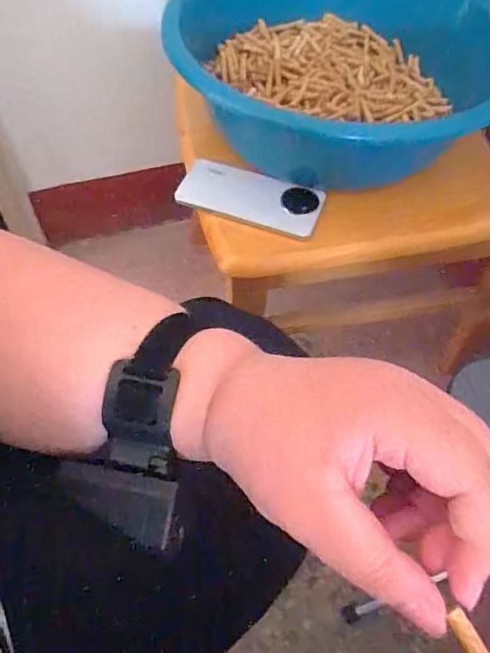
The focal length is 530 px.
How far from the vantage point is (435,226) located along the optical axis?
60.4cm

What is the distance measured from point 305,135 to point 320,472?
0.37 metres

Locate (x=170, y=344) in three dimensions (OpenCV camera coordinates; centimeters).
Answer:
(-3.9, 0.9, 27.8)

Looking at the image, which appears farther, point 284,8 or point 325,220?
point 284,8

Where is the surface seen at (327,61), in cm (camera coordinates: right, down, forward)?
(10.7, -34.5, 67.8)

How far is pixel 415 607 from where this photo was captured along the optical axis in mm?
220

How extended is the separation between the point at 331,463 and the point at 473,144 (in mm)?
514

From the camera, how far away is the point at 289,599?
30.24 inches

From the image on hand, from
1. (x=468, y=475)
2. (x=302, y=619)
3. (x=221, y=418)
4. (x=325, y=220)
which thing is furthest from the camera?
(x=302, y=619)

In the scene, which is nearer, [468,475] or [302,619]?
[468,475]

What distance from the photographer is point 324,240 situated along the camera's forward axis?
1.924 feet

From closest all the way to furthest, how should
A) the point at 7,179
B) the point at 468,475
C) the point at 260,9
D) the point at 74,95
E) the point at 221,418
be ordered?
the point at 468,475 < the point at 221,418 < the point at 260,9 < the point at 74,95 < the point at 7,179

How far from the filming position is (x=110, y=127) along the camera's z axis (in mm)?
939

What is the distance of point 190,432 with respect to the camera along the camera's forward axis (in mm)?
263

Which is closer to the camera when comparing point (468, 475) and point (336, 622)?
point (468, 475)

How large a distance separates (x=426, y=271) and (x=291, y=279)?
0.654 feet

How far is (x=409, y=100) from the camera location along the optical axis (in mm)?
656

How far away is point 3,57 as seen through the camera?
80.1 centimetres

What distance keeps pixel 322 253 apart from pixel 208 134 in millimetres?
477

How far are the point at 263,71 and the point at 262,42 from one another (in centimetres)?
4.8

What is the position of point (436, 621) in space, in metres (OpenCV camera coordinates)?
(0.072, 0.111, 0.217)

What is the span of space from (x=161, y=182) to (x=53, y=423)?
85.6 cm

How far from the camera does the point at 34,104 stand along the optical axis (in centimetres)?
88.6
